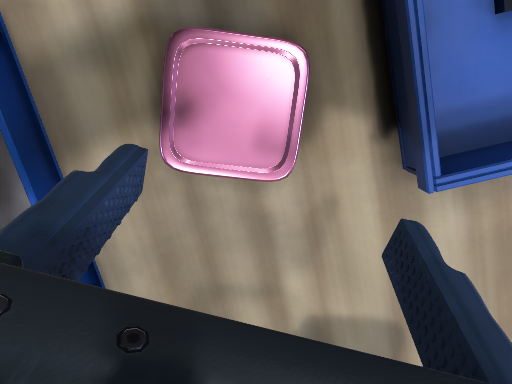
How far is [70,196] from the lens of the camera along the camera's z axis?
104mm

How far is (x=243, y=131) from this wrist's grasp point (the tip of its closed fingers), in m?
0.066

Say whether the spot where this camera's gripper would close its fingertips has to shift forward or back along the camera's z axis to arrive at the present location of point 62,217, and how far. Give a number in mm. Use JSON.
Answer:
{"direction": "back", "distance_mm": 57}

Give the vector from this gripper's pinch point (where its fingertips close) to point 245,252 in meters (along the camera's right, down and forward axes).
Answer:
(-0.013, 0.033, 0.089)

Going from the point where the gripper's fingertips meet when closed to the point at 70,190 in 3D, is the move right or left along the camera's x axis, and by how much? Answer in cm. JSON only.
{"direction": "left", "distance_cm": 5.8}

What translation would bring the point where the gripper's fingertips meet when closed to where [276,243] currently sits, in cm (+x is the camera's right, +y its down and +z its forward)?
(0.7, 2.8, 8.8)

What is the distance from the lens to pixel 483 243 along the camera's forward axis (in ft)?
0.810

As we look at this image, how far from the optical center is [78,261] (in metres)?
0.100

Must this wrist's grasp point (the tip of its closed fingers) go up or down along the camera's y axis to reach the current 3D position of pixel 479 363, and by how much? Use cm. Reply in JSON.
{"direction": "down", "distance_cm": 3.6}

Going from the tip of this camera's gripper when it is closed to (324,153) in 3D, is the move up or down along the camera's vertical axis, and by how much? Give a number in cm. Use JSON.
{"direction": "up", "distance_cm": 2.8}

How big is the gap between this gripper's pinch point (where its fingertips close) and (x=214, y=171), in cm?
6.6

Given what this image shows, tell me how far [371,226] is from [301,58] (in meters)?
0.113

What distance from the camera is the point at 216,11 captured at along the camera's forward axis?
0.671ft

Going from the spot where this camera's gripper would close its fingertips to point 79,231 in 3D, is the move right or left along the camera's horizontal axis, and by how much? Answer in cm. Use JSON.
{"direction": "left", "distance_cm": 5.1}

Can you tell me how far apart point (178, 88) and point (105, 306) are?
6.16 inches

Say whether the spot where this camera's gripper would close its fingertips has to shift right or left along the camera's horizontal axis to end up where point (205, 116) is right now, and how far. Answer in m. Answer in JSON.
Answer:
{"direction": "left", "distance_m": 0.033}

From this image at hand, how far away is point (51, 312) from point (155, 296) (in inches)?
7.83

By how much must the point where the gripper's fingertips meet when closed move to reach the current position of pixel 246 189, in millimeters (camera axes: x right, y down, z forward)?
(-12, -7, 78)

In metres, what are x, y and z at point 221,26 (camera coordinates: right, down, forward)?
(-0.019, -0.090, 0.206)

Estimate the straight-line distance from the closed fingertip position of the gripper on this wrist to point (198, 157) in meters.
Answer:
0.071
